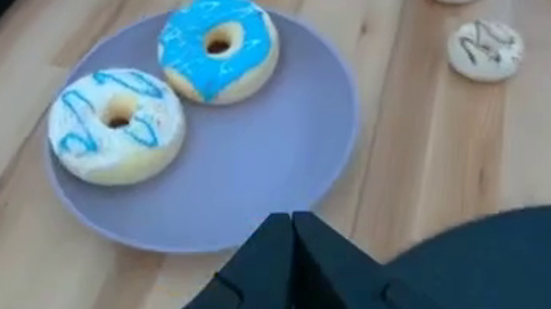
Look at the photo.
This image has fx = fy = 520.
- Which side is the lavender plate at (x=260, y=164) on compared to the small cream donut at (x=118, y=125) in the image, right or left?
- Right
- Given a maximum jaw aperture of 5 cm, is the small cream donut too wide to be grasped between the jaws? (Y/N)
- Y
